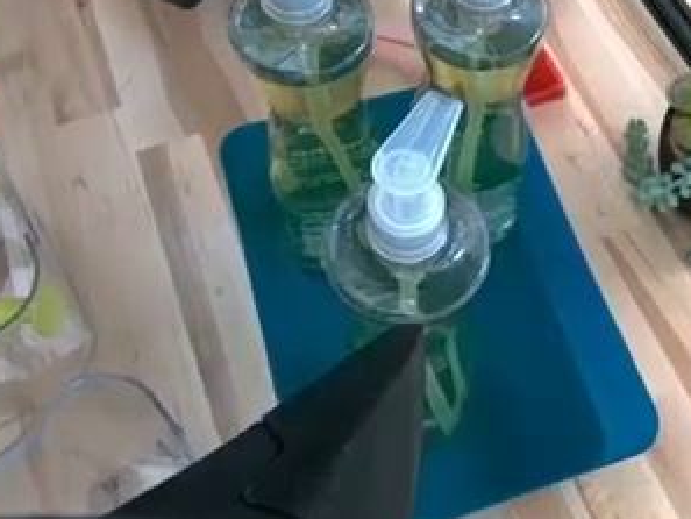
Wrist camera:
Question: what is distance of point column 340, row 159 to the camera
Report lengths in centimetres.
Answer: About 39.4 centimetres.

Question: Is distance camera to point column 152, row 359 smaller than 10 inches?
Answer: No.

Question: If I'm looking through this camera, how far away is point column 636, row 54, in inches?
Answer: About 21.6 inches.

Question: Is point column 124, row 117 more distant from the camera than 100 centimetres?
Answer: No.

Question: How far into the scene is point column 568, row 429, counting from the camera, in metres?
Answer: About 0.433 metres.

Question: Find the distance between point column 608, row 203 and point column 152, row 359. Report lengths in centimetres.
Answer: About 30.8 centimetres.

